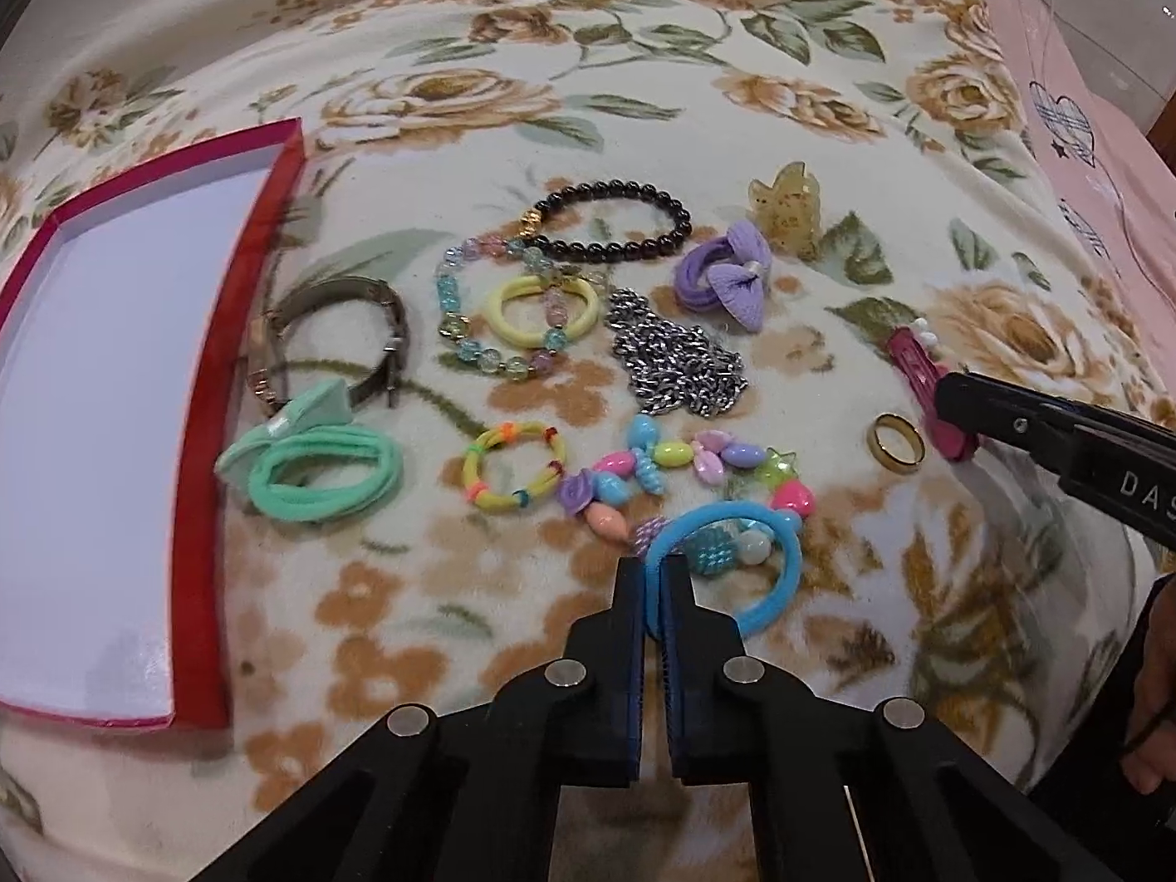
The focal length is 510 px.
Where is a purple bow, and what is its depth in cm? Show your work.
Location: (736, 286)
Edge pixels: (679, 265), (766, 278)
Apparent size = √((766 - 679)² + (278 - 265)²) = 88 px
Actual size ≈ 3.4 cm
Distance = focal length · actual size / apparent size = 510 · 3.4 / 88 = 19.7 cm
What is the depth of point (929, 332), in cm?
19.8
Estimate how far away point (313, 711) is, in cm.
9.4
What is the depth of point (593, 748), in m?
0.066
